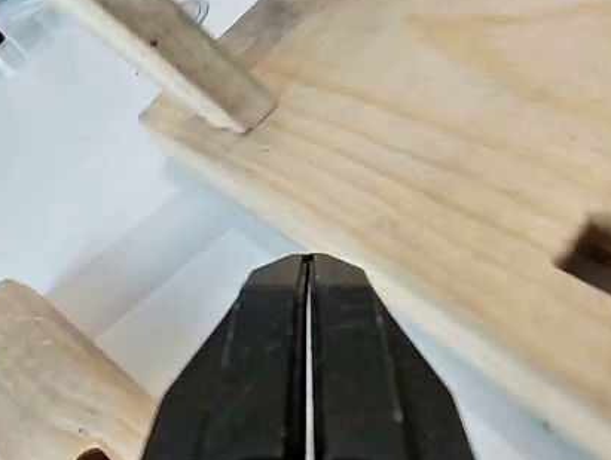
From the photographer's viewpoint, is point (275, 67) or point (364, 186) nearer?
point (364, 186)

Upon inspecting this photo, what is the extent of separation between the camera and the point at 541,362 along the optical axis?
0.087m

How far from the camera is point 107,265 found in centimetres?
18.7

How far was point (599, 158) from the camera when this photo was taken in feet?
0.345

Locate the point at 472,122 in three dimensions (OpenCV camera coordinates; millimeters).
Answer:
(46, -30, 125)

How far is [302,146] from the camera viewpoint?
14.6 centimetres

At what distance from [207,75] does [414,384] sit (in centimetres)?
12.3

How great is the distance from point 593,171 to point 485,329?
0.045 meters

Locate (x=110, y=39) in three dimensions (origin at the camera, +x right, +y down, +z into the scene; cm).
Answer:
(-6.0, -5.9, 13.9)

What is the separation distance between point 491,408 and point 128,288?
5.23 inches

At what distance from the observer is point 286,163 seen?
14.6 cm

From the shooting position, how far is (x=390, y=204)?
120 mm

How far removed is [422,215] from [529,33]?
0.069 m

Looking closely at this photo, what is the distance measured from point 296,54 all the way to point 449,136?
0.081 meters

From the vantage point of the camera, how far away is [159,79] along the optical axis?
15.3 centimetres

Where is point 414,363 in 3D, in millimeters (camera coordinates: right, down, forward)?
(15, 19, 64)

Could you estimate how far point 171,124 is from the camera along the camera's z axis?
0.629ft

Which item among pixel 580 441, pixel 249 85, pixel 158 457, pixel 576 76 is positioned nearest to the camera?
pixel 158 457

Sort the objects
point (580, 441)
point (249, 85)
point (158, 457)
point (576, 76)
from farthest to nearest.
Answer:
point (249, 85)
point (576, 76)
point (580, 441)
point (158, 457)

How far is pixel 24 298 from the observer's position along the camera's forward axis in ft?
0.538

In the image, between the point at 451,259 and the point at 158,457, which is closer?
the point at 158,457

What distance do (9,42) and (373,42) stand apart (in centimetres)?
47.4

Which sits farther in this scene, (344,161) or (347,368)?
(344,161)
